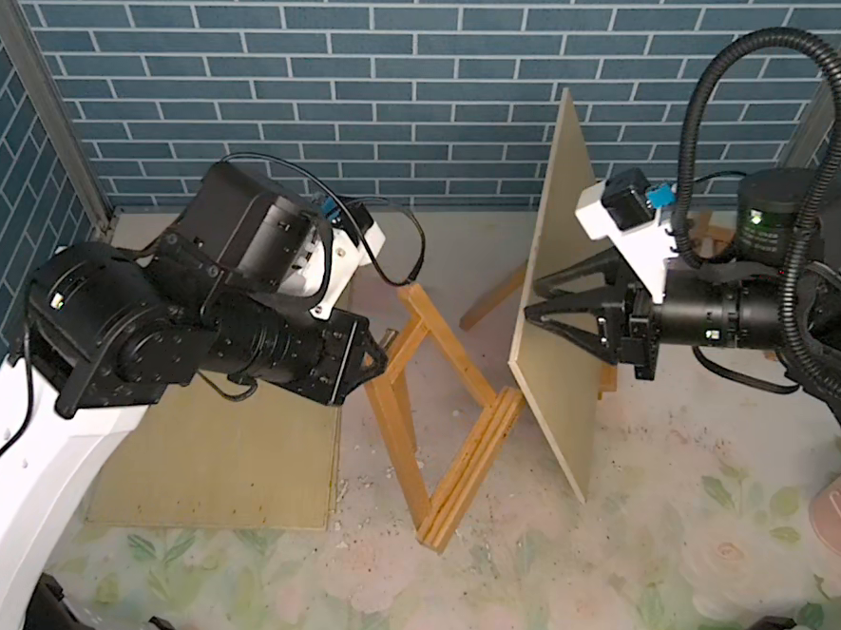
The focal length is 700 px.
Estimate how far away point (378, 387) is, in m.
0.583
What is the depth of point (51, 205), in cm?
112.0
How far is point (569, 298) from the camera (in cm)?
52.9
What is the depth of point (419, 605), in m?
0.824
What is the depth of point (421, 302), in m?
0.615
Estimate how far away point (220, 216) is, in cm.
39.3
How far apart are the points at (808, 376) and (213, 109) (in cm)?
93.0
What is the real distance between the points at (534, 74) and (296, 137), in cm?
39.2
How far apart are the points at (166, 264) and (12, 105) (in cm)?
78.2
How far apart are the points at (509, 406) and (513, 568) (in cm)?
24.0
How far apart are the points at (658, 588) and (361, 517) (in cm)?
36.8
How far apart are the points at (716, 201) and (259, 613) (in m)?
1.003
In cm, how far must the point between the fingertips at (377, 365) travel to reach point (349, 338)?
11.0
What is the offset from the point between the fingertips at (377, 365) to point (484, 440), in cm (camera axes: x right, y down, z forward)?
10.4, 9.8, 15.0
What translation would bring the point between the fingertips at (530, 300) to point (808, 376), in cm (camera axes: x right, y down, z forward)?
14.8, 4.2, -13.9
